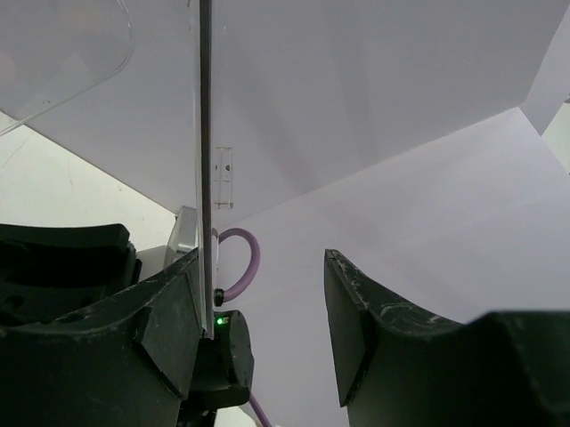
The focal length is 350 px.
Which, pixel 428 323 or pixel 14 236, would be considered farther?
pixel 14 236

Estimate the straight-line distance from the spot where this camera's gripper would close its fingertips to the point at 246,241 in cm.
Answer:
89.1

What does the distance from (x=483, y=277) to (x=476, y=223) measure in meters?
0.131

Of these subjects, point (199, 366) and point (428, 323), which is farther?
point (199, 366)

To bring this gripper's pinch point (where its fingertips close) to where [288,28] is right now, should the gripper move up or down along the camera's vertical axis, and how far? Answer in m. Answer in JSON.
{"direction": "up", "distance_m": 0.314}

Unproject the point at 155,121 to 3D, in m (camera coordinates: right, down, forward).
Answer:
(-0.223, -0.174, 0.633)

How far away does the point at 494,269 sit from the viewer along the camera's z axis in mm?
788

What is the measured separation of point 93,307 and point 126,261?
0.466 feet

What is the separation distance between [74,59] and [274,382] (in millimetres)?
795

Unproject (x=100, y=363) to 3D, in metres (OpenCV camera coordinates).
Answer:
(-0.030, 0.025, 0.059)

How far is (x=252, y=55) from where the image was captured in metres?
0.572

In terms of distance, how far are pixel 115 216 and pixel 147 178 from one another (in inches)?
4.85

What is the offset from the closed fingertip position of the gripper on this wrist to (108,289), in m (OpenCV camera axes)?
(-0.091, 0.024, 0.048)

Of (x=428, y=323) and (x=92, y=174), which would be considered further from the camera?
(x=92, y=174)

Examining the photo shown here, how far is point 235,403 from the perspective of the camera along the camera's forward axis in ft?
0.869

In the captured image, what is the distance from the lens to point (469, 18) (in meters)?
0.625

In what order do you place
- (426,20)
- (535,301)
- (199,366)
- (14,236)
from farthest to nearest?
(535,301) > (426,20) > (199,366) > (14,236)

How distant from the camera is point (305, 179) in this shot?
95.9 cm

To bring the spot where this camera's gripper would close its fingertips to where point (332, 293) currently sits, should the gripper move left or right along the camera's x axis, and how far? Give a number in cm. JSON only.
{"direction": "right", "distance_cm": 2.3}

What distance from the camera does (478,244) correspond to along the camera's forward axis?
0.818m

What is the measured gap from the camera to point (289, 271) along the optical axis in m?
0.959

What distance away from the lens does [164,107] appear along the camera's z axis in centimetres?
61.2

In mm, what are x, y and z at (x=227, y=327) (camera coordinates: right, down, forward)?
(-35, 77, 244)

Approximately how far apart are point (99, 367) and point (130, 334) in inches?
0.47

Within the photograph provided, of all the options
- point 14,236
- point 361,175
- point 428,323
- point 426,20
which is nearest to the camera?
point 428,323

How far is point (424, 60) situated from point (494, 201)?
38.9cm

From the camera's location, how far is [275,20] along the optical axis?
0.528m
